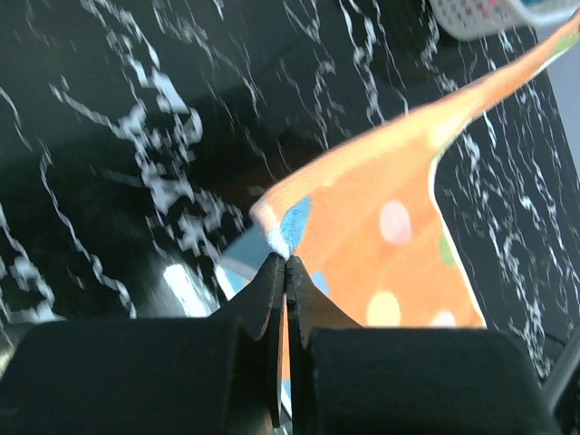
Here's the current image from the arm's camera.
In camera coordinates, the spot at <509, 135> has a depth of nineteen inches.
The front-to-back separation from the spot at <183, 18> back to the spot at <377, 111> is four inches.
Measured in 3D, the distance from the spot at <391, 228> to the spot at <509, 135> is ten inches.
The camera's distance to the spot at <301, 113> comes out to twelve inches.
